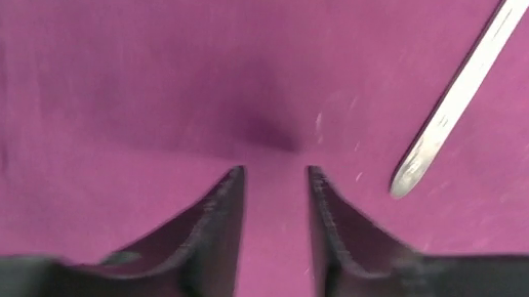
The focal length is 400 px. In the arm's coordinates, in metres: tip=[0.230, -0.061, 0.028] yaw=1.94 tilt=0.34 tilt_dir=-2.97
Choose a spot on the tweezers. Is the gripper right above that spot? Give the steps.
Tweezers: pixel (497, 31)
Spot straight below the gripper: (275, 148)
Error right in the image: about 0.080 m
Error up in the image: about 0.048 m
Image right, in the arm's axes = (cos(yaw), sin(yaw)) = (cos(1.94), sin(1.94)) = (-0.361, 0.933)
Image up, in the arm's axes = (-sin(yaw), cos(yaw)) = (-0.933, -0.361)
Move = error right * image right + error up * image up = 0.080 * (-0.361, 0.933) + 0.048 * (-0.933, -0.361) = (-0.074, 0.057) m
New position = tip + move = (0.230, -0.061) + (-0.074, 0.057) = (0.156, -0.004) m
Length of the move = sqrt((-0.074)^2 + 0.057^2) = 0.093 m
Lined up (within 0.02 m)? 0.093 >= 0.02, so no
